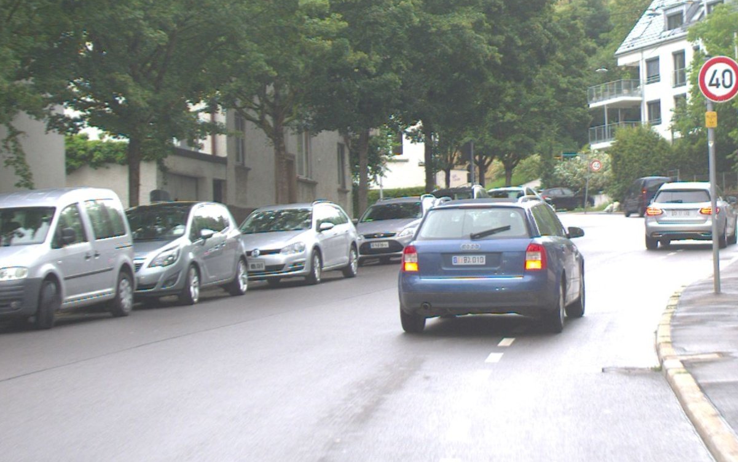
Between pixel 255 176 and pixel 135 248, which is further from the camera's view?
pixel 255 176

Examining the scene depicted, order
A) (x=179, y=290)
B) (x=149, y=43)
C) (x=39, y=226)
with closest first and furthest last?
(x=39, y=226), (x=179, y=290), (x=149, y=43)

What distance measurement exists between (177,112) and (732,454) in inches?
1135

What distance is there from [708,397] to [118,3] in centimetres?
2124

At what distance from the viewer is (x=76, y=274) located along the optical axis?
27.1 meters

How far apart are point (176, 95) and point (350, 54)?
8.41 metres

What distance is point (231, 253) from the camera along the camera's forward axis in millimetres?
32896

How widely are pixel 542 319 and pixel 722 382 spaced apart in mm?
6327

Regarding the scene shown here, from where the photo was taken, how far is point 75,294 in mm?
26961

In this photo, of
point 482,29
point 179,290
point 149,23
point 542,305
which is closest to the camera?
point 542,305

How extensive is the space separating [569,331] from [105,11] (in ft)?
48.7

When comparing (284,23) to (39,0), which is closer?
(39,0)

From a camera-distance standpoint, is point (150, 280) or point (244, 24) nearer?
point (150, 280)

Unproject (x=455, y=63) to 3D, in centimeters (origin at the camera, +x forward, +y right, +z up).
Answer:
(5894, 242, 465)

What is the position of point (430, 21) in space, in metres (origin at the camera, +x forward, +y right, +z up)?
(47.21, 1.38, 4.67)

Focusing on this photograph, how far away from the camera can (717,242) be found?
45219 mm

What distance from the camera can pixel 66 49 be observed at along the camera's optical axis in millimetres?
34639

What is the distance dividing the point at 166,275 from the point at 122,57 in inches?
248

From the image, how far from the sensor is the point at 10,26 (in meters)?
30.7

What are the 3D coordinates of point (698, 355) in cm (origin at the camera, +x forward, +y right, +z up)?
(1854, 291, -108)

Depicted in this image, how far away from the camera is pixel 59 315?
86.9ft

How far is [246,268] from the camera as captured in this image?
33.8 meters

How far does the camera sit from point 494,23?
57.3 m
